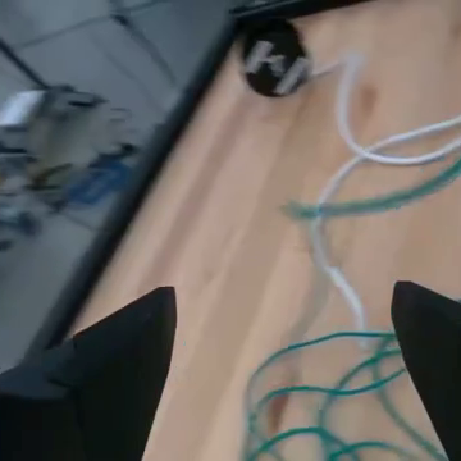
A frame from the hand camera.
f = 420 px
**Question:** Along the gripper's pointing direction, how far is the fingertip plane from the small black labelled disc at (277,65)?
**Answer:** about 33.9 centimetres

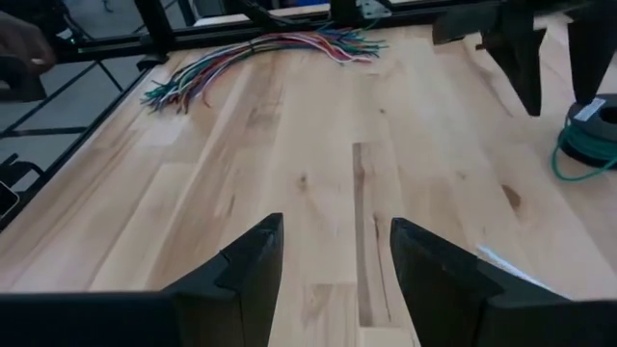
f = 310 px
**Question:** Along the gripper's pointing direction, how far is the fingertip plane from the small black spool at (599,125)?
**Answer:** about 17.0 centimetres

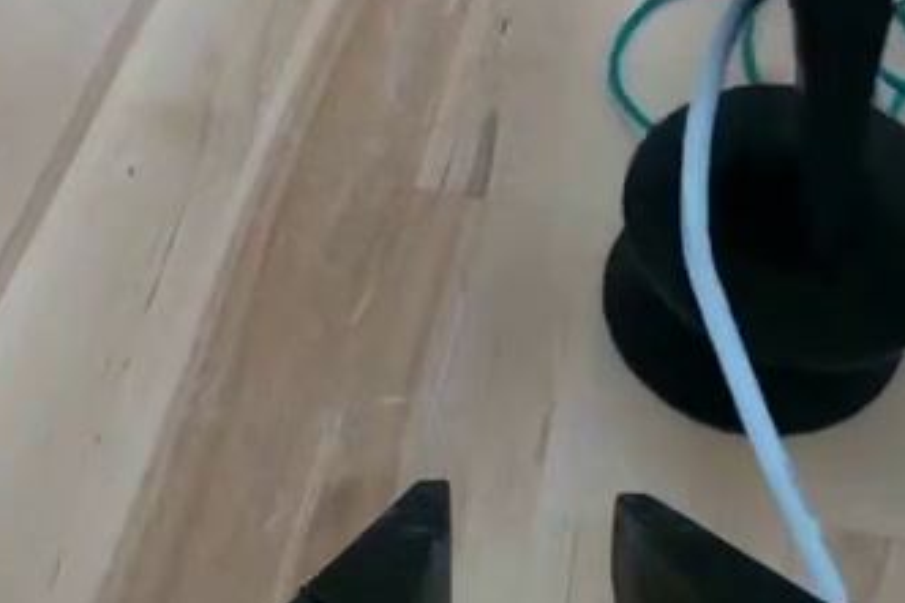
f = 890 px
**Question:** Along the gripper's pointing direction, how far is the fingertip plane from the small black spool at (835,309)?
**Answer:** about 5.9 centimetres

